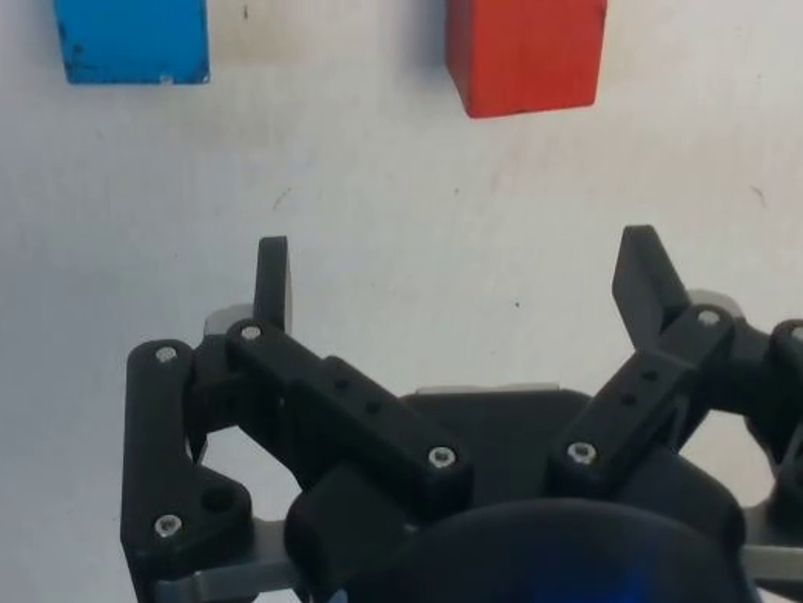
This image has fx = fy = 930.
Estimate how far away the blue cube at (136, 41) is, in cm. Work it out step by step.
Real size ≈ 4.9 cm
Edges: (60, 41), (207, 41)
Size in pixels = 207 - 60 = 147 px
Distance = focal length * real size / size in pixels = 930 * 4.9 / 147 = 31.0 cm
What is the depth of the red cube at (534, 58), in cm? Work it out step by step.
Real size ≈ 6.0 cm
Edges: (447, 58), (600, 58)
Size in pixels = 600 - 447 = 153 px
Distance = focal length * real size / size in pixels = 930 * 6.0 / 153 = 36.5 cm
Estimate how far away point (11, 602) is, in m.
0.612
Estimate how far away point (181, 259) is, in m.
0.445
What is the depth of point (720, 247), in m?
0.472
